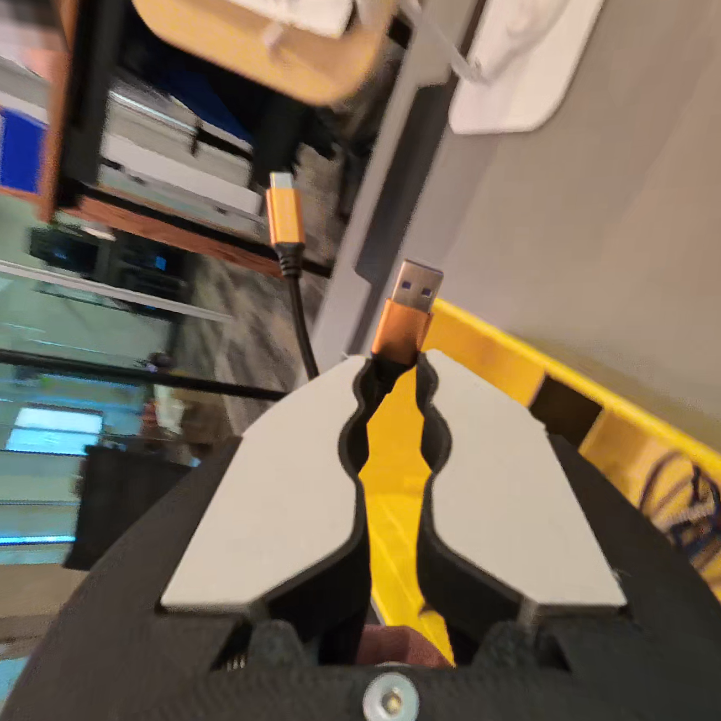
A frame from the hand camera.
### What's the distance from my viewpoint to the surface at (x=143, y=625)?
6.0 cm

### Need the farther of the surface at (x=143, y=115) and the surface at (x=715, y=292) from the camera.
The surface at (x=143, y=115)

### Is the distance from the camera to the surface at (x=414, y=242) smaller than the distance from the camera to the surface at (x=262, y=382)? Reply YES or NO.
YES

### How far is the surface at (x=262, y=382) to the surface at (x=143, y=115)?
242.3 cm

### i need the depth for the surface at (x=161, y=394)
402.8 cm

